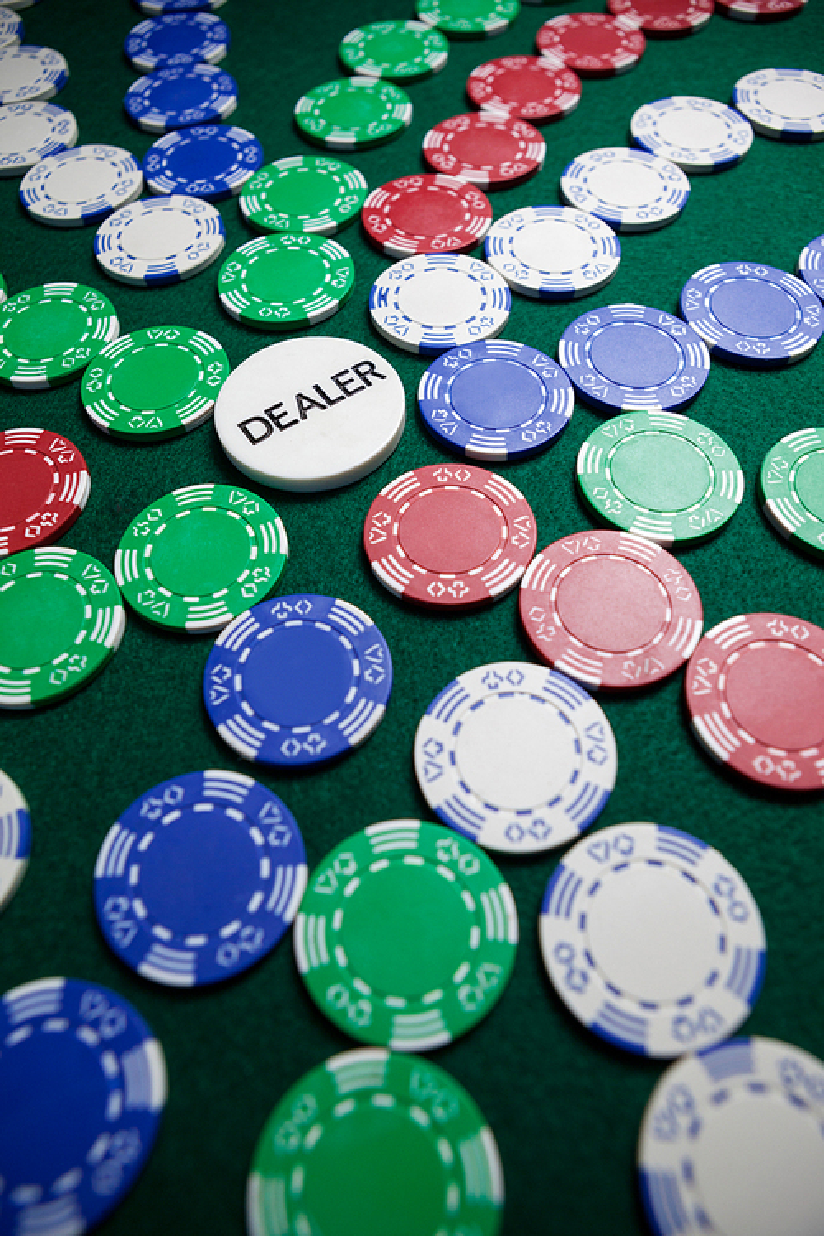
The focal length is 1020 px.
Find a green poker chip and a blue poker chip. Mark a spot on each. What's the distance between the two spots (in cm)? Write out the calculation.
Green poker chip: at (406, 935), depth ~ 17.3 cm
Blue poker chip: at (200, 879), depth ~ 17.9 cm
Gap across the image ~ 3.7 cm
Depth gap = 17.9 - 17.3 = 0.6 cm
Distance = sqrt(gap across the image**2 + depth gap**2) = sqrt(3.7**2 + 0.6**2) = 3.7 cm
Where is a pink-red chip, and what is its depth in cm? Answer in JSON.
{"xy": [610, 610], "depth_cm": 20.5}
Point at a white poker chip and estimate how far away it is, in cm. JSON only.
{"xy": [653, 940], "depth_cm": 17.1}
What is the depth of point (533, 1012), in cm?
17.0
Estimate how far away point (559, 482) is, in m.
0.230
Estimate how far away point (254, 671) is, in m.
0.199
